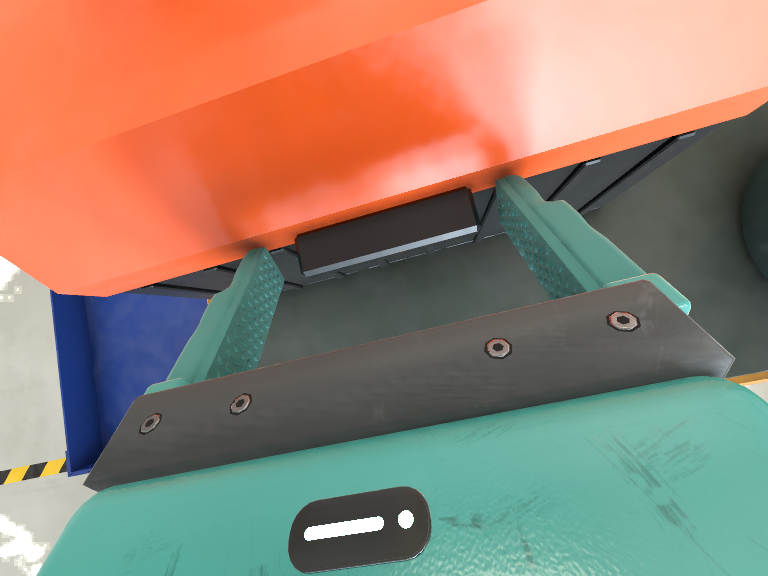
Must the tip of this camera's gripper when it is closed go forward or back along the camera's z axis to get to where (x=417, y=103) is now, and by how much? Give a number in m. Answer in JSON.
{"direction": "back", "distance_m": 0.042}

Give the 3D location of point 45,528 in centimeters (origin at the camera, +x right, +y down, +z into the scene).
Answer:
(-120.1, 85.4, 119.0)

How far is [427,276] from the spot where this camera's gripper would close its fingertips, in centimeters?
14.3

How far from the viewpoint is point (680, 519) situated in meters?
0.035

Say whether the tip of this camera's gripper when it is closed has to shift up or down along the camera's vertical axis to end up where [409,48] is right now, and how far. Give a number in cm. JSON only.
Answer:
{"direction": "up", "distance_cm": 4.6}

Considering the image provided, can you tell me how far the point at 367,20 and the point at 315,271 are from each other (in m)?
0.090

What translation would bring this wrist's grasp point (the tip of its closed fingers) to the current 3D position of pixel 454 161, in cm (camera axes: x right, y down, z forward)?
(2.8, -2.3, -2.6)

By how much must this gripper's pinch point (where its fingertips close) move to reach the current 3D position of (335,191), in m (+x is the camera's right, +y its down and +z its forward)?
(-0.017, -0.013, -0.021)

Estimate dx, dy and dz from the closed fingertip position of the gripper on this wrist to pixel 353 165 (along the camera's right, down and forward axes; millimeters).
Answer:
(-10, -20, -28)

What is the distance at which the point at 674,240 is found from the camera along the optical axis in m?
0.258

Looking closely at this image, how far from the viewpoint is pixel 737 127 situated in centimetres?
25.8

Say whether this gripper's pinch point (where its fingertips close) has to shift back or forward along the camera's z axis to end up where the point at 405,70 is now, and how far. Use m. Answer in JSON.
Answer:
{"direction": "back", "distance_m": 0.049}

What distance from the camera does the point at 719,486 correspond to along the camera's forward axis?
37mm

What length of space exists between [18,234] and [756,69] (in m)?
0.271

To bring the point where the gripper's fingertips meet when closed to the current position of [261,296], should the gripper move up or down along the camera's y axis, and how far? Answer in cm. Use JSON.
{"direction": "down", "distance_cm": 2.8}

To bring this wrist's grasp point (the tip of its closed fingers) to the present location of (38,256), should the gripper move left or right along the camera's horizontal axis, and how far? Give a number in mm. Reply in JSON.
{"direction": "left", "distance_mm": 143}

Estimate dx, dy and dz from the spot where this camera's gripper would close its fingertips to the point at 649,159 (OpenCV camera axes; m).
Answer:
(0.136, -0.041, 0.020)

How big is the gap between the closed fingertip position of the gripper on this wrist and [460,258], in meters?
0.149

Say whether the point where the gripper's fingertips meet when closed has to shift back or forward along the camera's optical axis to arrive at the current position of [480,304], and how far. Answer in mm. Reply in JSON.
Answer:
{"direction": "forward", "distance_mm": 128}

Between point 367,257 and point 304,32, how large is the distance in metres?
0.079
